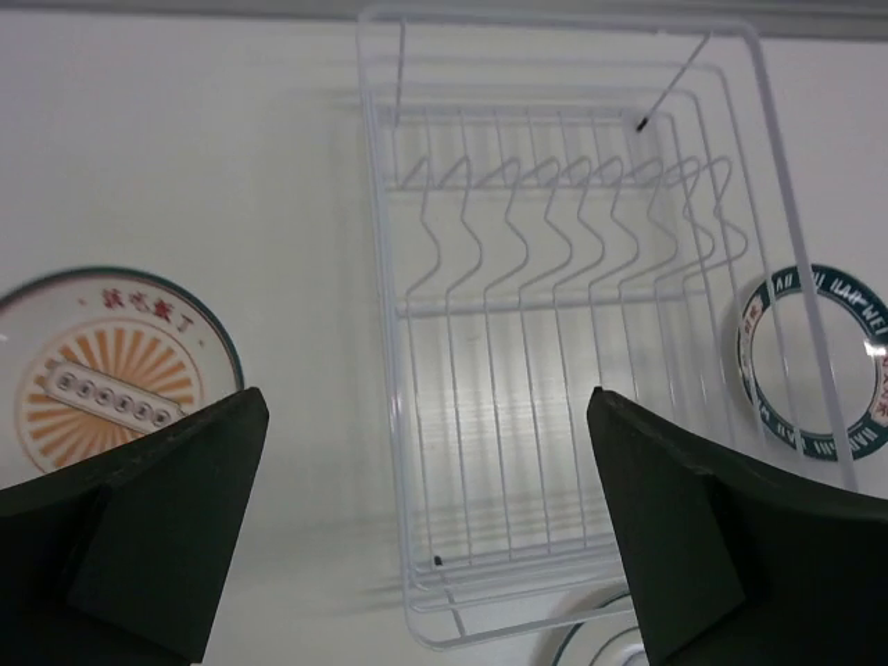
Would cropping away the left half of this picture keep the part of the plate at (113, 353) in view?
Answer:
no
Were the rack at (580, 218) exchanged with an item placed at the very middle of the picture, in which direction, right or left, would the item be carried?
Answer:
right
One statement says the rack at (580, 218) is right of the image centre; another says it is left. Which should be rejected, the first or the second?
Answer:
the second
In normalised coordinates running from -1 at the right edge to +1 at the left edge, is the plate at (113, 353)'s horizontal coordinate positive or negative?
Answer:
positive
